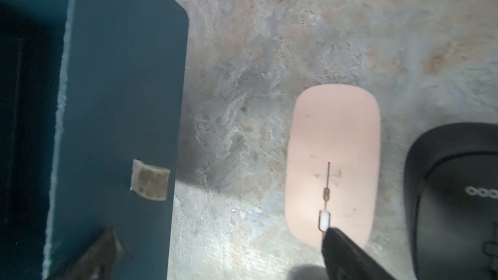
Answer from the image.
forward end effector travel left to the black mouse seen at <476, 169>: 2.7 centimetres
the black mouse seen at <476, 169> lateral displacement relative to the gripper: 12.8 centimetres to the right
